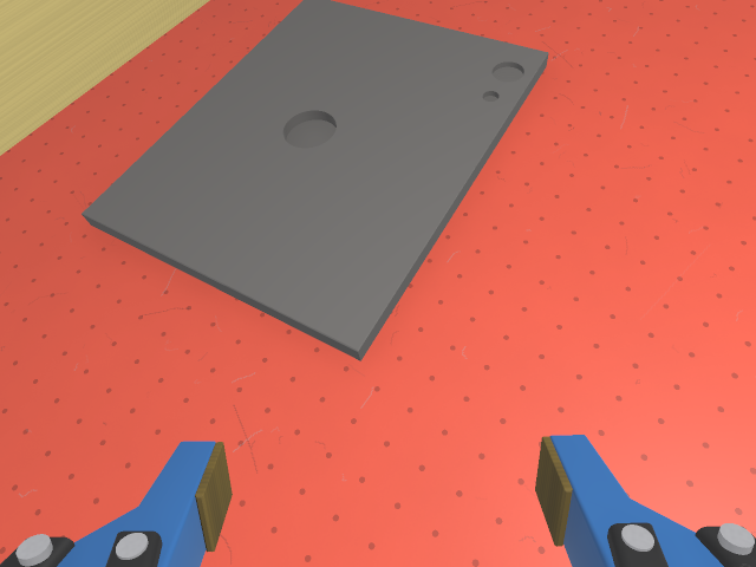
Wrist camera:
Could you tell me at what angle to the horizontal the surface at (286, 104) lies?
0°.
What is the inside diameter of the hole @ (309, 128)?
1.2 inches.
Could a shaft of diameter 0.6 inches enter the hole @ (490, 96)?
No.
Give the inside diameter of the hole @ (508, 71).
0.7 inches.
